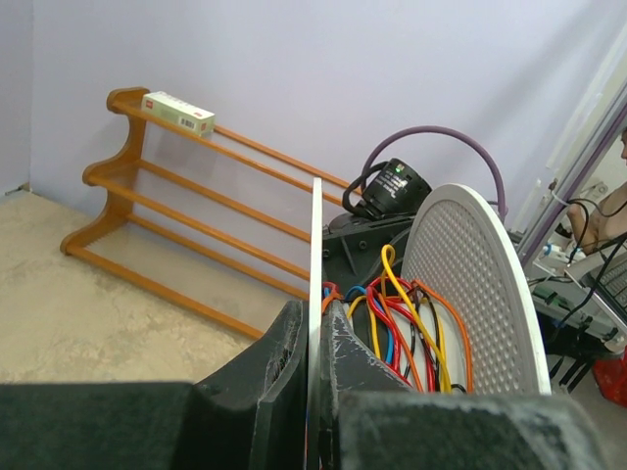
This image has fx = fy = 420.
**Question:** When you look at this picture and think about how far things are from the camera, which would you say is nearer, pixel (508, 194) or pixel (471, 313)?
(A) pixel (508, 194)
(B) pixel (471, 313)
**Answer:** B

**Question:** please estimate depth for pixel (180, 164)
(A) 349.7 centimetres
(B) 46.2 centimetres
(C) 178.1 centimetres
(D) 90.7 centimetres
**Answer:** D

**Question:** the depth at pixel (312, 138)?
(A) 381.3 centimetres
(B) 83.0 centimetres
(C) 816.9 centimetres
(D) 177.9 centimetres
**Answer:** B

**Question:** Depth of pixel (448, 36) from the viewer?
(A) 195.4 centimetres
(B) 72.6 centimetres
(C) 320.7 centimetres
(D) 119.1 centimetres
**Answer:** B

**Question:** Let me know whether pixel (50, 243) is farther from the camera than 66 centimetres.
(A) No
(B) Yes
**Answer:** B

